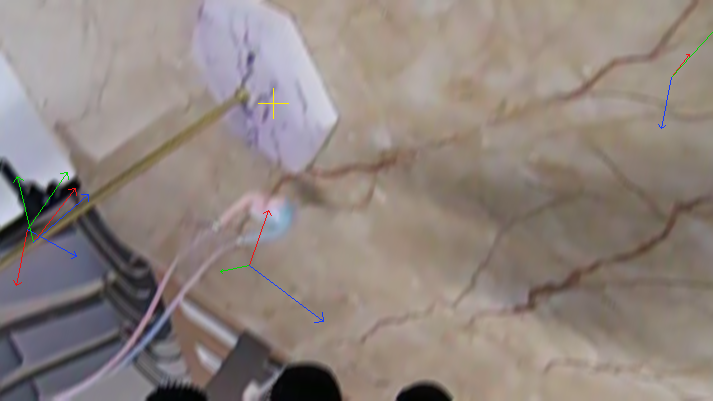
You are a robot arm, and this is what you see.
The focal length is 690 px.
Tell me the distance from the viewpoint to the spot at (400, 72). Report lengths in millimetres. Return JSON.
{"value_mm": 291}

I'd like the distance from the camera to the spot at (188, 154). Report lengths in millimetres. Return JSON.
{"value_mm": 506}

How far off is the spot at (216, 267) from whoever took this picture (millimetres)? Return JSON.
{"value_mm": 619}

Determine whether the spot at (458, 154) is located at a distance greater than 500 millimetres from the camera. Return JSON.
{"value": false}

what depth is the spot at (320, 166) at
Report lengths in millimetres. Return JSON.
{"value_mm": 380}

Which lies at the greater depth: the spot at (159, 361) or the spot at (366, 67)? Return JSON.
{"value": "spot at (159, 361)"}

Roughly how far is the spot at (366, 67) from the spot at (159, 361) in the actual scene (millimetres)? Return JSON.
{"value_mm": 544}

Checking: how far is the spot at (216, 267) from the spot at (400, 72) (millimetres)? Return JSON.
{"value_mm": 374}

